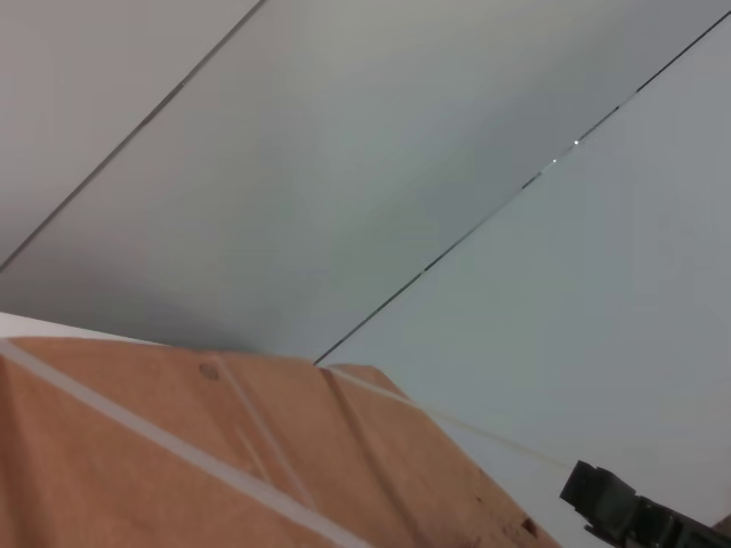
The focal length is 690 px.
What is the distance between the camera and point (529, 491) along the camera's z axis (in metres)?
0.706

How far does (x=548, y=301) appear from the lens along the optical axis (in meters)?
0.727

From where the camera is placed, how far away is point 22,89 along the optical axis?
0.523m

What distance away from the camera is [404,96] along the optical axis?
653 mm

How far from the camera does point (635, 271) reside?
2.287 feet

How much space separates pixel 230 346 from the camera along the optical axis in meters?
0.798

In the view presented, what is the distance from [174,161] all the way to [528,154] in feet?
1.222

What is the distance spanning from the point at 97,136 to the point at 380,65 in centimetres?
25.0

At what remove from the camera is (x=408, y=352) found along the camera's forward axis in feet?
2.570

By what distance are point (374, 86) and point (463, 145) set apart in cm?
12.8

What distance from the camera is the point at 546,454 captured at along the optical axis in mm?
705

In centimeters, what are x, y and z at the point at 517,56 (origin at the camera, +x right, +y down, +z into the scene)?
(15.2, -21.0, 66.7)

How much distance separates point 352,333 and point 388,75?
31.1 centimetres

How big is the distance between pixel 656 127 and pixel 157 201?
497 millimetres

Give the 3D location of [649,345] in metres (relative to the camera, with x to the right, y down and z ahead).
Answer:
(0.283, 0.066, 0.681)

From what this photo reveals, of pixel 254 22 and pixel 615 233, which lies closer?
pixel 254 22

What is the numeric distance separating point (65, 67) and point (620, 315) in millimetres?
545

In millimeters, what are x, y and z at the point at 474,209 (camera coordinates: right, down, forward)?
(131, -76, 779)

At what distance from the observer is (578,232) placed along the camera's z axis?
28.56 inches

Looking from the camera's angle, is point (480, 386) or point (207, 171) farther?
point (480, 386)
